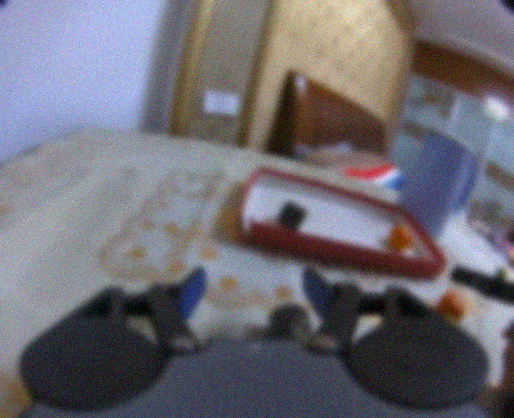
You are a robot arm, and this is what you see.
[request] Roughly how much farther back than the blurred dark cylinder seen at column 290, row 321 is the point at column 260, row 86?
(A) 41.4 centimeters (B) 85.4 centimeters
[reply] (B)
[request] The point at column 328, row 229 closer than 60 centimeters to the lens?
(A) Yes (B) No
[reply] (A)
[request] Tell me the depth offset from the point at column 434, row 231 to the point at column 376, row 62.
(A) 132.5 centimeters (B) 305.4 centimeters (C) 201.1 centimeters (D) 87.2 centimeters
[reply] (A)
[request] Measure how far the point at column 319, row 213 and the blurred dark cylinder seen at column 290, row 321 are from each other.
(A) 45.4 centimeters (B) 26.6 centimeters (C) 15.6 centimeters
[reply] (B)
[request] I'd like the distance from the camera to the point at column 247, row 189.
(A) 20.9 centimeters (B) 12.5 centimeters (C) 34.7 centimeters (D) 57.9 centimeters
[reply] (C)
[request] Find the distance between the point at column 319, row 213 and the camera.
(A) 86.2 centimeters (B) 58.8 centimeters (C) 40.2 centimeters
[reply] (C)
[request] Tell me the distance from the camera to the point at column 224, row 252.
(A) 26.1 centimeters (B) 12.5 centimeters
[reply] (A)
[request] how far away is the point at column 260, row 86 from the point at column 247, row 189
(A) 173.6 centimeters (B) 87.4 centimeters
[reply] (B)
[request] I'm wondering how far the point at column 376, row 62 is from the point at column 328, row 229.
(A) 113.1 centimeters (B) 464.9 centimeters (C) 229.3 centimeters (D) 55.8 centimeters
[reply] (C)
